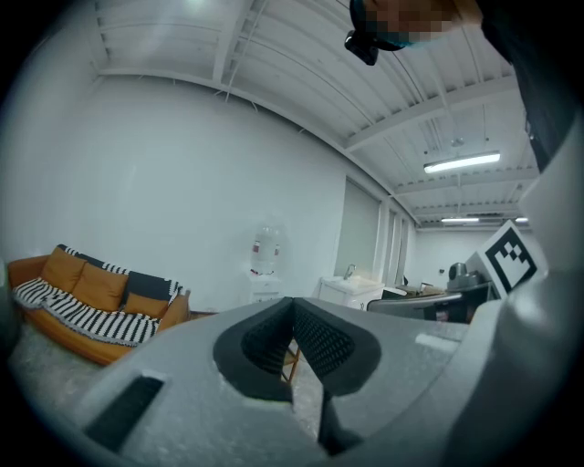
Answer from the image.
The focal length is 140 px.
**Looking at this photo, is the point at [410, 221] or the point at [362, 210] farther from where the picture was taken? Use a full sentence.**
Measured from the camera, the farther of the point at [410, 221] and the point at [362, 210] is the point at [410, 221].

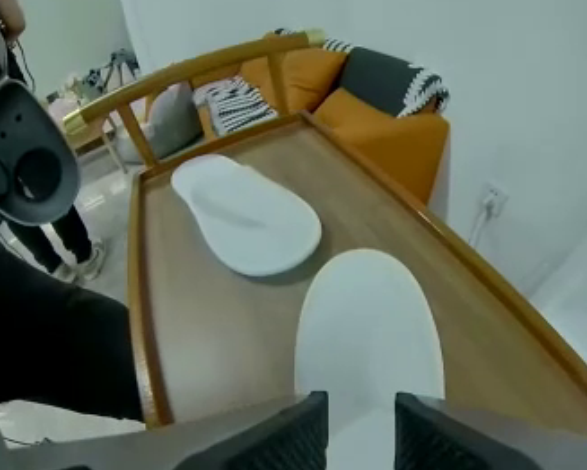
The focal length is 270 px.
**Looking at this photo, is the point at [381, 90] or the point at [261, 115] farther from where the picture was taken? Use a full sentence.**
Measured from the camera, the farther of the point at [381, 90] and the point at [261, 115] is the point at [261, 115].

